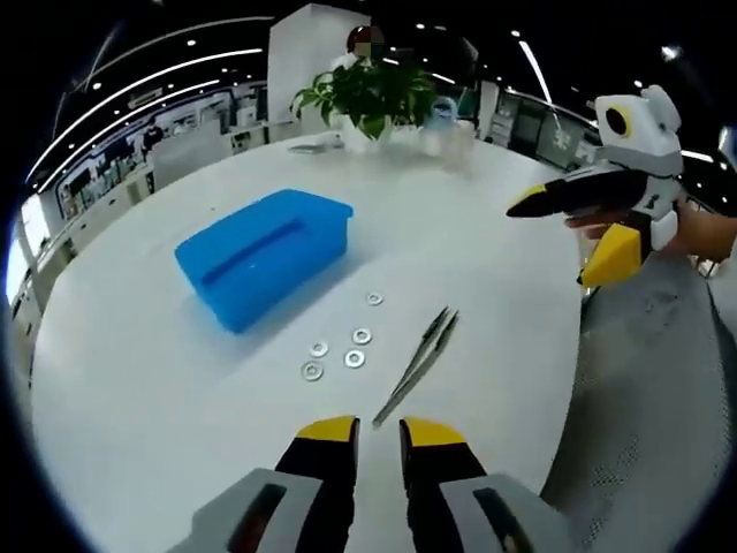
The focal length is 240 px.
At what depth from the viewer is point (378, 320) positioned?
20.9cm

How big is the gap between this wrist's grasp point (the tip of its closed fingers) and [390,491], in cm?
6.1

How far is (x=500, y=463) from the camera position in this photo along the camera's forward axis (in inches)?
4.94

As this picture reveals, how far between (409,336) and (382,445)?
0.298 ft

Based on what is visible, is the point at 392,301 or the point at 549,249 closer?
the point at 392,301

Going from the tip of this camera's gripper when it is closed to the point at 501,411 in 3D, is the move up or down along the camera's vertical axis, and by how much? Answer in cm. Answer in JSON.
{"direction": "down", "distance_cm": 2.7}

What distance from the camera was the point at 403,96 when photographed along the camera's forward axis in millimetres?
460

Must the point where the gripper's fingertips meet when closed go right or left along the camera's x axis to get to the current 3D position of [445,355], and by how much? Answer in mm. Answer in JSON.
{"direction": "right", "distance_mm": 48}

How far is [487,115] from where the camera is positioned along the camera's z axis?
4.09 metres

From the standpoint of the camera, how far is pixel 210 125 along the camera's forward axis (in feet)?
3.01

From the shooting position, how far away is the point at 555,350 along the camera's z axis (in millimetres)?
192

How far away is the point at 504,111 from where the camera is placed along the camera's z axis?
12.597 feet

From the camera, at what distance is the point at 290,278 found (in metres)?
0.21

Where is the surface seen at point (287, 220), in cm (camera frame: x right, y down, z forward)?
(-12.7, -10.4, 30.0)

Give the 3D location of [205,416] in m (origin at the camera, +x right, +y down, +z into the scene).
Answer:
(-0.134, 0.090, 0.134)

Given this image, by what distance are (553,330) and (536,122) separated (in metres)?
6.26

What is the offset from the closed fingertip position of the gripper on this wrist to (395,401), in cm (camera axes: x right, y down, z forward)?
(0.7, 1.4, 4.5)

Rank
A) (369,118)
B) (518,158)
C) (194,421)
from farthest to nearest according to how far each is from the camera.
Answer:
(518,158) > (369,118) > (194,421)

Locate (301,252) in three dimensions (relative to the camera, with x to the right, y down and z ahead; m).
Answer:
(-0.073, -0.041, 0.211)

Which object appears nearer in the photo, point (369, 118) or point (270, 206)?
point (270, 206)

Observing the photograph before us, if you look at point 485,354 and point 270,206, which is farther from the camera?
point 270,206

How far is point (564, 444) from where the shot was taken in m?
0.14

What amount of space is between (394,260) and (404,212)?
0.416 feet

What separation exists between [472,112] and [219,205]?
177.9cm

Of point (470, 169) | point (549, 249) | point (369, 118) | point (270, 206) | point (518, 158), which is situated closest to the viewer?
point (270, 206)

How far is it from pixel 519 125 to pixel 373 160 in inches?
230.62

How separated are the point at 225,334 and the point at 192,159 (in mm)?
1497
